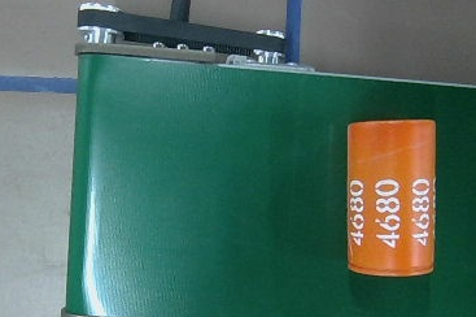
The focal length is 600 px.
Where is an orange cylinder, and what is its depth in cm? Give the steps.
Position in the image: (392, 153)
Endpoints: (391, 120), (391, 276)
Apparent size = 276 - 120 = 156 px
Real size ≈ 7.9 cm
Distance = focal length × real size / apparent size = 600 × 7.9 / 156 = 30.4 cm
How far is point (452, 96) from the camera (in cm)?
34.3
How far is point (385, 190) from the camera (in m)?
0.31
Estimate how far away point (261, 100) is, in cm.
34.0
